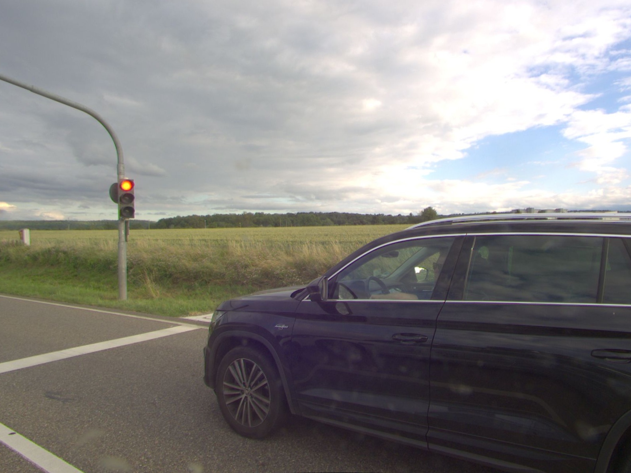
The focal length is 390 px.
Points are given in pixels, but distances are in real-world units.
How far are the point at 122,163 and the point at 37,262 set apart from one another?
15196 millimetres

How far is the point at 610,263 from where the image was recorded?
74.5 inches

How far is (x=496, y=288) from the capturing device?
2.23 metres

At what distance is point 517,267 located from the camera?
85.4 inches

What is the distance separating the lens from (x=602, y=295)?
1.91 meters

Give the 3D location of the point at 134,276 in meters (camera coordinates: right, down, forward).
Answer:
(-7.47, 1.60, 16.49)

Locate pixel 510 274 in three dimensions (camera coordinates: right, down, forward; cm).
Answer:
(119, 22, 229)

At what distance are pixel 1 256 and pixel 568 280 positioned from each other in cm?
3302

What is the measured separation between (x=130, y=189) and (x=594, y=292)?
12089 mm

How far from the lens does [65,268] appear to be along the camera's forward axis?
20.5m

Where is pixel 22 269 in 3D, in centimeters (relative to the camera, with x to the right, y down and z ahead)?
(-1674, 182, 2312)

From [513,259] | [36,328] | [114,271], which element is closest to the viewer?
[513,259]

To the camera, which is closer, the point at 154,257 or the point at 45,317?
the point at 45,317

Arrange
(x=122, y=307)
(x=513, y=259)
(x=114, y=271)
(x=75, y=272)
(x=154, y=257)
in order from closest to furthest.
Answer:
(x=513, y=259)
(x=122, y=307)
(x=154, y=257)
(x=114, y=271)
(x=75, y=272)

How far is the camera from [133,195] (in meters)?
11.8

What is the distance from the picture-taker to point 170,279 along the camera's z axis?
15119 millimetres

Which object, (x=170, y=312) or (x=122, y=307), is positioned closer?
(x=170, y=312)

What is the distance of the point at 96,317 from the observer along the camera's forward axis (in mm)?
8429

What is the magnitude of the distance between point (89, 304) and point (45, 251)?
1555cm

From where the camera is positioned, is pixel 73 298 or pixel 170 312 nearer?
pixel 170 312

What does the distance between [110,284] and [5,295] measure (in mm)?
4253

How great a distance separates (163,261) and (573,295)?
51.7 feet

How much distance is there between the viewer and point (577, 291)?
6.55 ft
